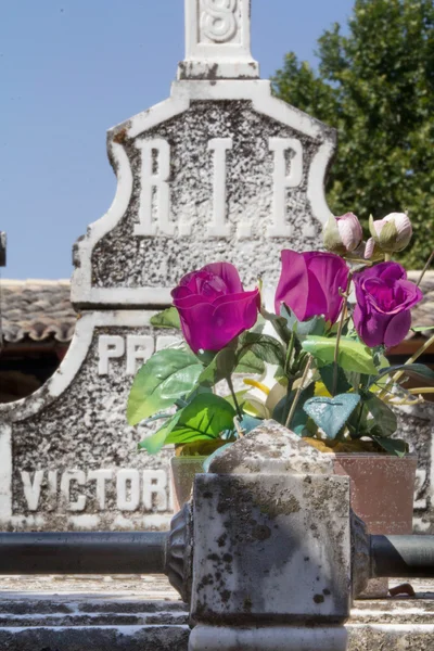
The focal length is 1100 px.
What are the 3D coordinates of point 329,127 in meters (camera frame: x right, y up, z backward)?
(0.39, 0.68, -3.79)

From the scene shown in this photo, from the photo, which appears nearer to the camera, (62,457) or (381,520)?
(381,520)

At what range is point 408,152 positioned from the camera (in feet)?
43.6

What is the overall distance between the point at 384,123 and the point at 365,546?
1300 centimetres

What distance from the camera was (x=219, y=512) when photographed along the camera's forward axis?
1350 mm

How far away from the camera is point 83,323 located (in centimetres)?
370

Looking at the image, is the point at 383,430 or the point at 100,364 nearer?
the point at 383,430

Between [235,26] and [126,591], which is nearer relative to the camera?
[126,591]

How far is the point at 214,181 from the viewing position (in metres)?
3.78

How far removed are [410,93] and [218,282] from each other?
506 inches

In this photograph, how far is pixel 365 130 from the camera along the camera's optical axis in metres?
13.7

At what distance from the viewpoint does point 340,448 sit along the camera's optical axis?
6.70 feet

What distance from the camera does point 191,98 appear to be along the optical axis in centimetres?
378

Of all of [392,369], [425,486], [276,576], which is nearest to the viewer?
[276,576]

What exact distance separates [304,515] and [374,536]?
0.34 feet

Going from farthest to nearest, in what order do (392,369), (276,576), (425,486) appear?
(425,486) > (392,369) > (276,576)

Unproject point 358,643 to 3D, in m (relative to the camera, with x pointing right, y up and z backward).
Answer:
(0.21, -0.48, -1.66)

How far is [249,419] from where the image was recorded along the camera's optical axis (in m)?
2.05

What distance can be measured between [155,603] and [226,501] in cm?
55

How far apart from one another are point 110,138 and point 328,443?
1.98m

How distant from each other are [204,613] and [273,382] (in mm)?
1385

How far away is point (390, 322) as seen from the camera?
1923 millimetres

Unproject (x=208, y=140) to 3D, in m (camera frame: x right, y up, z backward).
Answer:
(-0.03, 0.64, -3.79)
